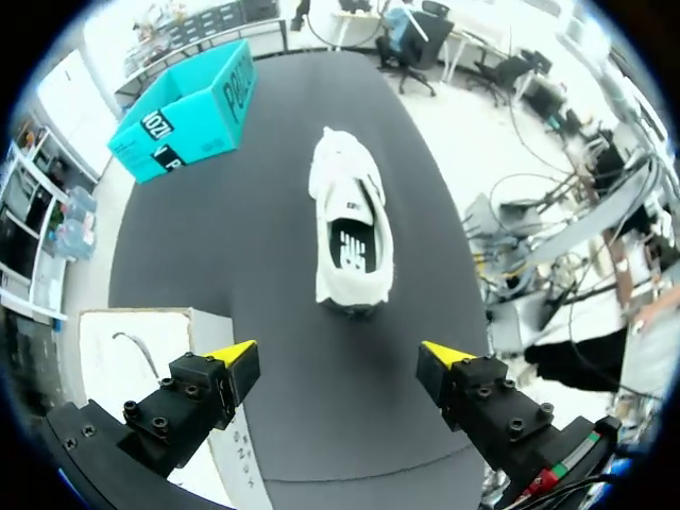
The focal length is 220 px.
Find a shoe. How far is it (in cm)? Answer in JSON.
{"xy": [355, 265], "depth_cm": 26.6}
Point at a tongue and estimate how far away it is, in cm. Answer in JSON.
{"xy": [345, 204], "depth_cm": 24.8}
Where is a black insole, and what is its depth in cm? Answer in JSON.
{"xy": [353, 238], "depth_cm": 28.1}
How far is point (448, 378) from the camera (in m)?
0.07
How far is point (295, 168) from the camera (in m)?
0.37
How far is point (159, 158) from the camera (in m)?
0.32
